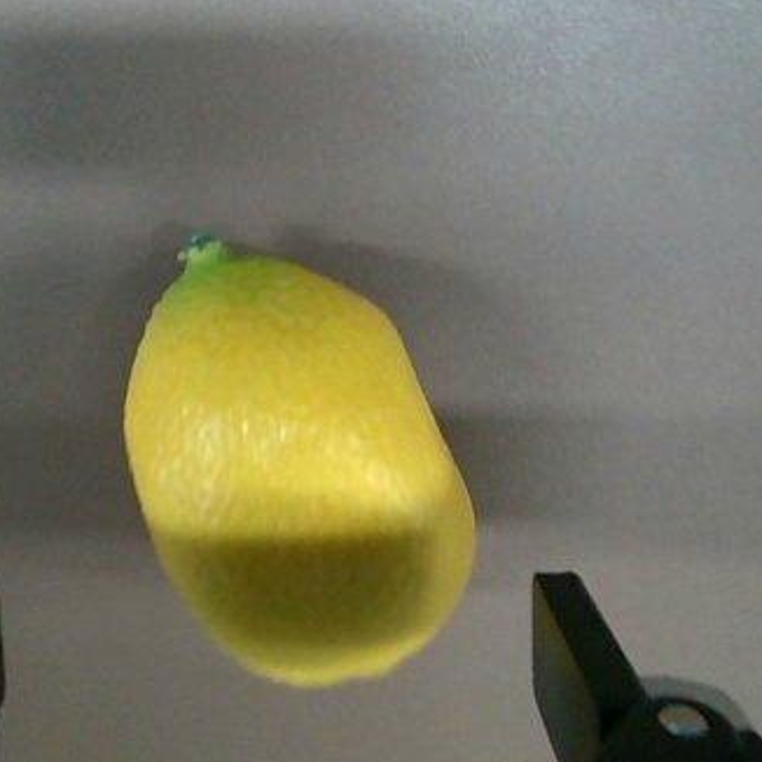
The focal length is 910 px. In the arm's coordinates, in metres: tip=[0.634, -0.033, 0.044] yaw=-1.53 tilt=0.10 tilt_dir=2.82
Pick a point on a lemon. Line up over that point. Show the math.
Lemon: pixel (300, 482)
Spot straight below the gripper: (268, 587)
Gap right in the picture ~ 0.006 m
Gap up in the picture ~ 0.021 m
Picture right, in the arm's axes = (cos(yaw), sin(yaw)) = (cos(-1.53), sin(-1.53)) = (0.041, -0.999)
Picture up, in the arm's axes = (-sin(yaw), cos(yaw)) = (0.999, 0.041)
Move = gap right * picture right + gap up * picture up = 0.006 * (0.041, -0.999) + 0.021 * (0.999, 0.041) = (0.021, -0.005) m
New position = tip + move = (0.634, -0.033) + (0.021, -0.005) = (0.655, -0.038) m
Length of the move = sqrt(0.021**2 + (-0.005)**2) = 0.022 m
Lined up already (within 0.02 m)? 0.022 >= 0.02, so no
